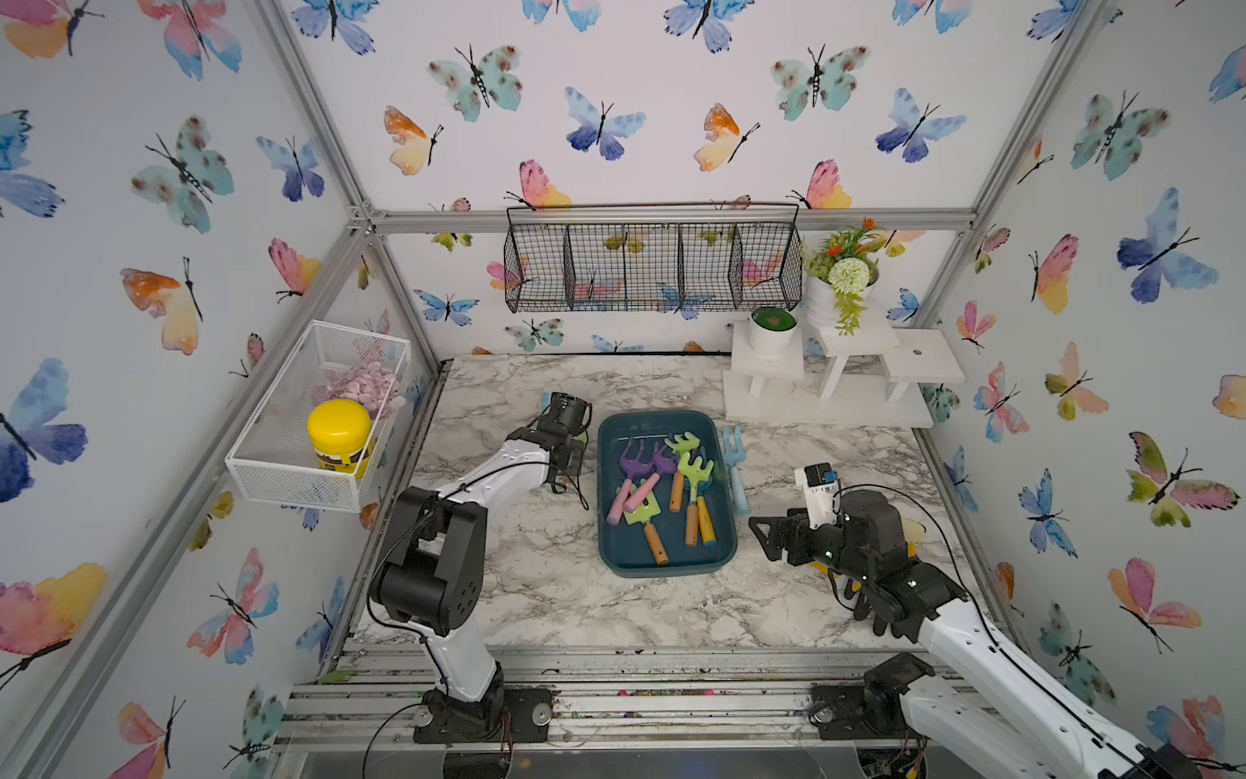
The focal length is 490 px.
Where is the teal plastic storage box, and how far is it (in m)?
(627, 550), 0.916 m
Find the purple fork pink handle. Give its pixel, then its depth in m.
(631, 468), 1.034 m
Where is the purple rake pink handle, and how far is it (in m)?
(663, 463), 1.039 m
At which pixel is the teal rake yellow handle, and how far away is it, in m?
(707, 533), 0.928 m
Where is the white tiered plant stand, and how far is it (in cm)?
(861, 378), 121.5 cm
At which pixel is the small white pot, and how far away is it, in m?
(774, 326), 0.973 m
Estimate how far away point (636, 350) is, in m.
1.285
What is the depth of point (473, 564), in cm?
49.8
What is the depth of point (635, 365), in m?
1.248
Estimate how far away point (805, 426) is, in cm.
111.9
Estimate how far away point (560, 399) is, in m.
0.767
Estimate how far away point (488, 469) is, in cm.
58.2
